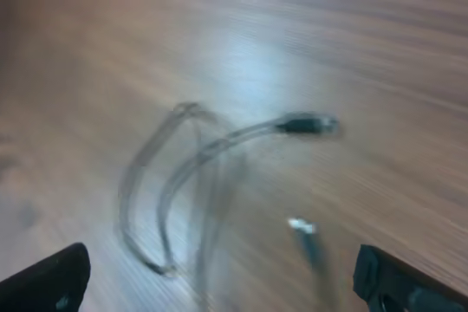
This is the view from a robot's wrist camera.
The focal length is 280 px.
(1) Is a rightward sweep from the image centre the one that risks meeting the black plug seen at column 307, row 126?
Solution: yes
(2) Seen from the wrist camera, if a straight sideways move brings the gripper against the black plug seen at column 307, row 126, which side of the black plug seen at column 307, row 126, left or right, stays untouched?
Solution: right
